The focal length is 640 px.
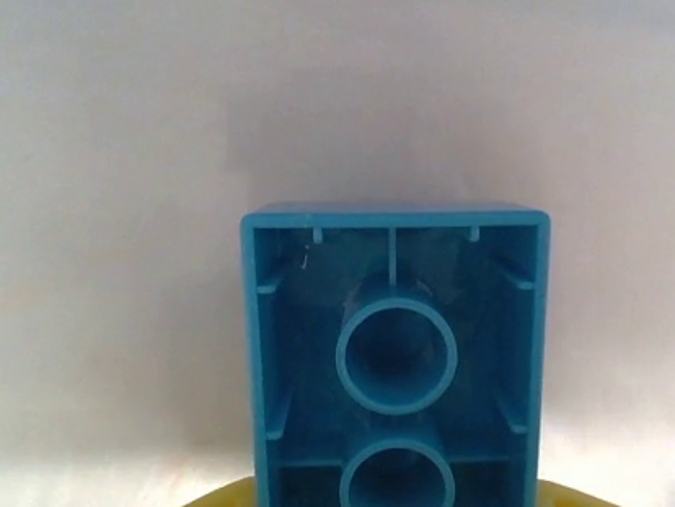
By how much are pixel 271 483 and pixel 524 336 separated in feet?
0.11

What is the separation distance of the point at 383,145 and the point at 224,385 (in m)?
0.05

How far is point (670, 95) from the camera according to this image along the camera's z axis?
0.329ft

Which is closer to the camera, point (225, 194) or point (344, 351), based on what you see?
point (344, 351)

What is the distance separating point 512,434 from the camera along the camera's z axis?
0.250 feet

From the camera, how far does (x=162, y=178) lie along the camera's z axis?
10.1 centimetres

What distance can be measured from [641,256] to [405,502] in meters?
0.06

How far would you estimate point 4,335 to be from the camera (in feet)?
0.34

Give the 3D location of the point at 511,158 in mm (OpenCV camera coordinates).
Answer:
(28, -15, 101)

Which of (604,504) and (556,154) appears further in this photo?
(556,154)

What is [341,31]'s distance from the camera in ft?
0.32

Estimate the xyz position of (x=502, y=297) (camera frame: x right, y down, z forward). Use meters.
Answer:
(0.021, 0.006, 0.079)

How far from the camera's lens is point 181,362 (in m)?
0.11

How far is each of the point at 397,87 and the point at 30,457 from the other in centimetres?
8.4

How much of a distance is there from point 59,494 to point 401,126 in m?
0.08

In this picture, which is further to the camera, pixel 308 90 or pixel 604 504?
pixel 308 90

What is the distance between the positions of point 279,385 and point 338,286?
0.01m

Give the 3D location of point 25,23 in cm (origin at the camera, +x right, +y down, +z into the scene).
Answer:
(-4.5, -3.3, 9.6)

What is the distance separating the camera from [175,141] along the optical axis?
10.0 centimetres

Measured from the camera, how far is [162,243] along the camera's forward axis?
0.10m

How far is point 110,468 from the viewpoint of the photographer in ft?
0.35
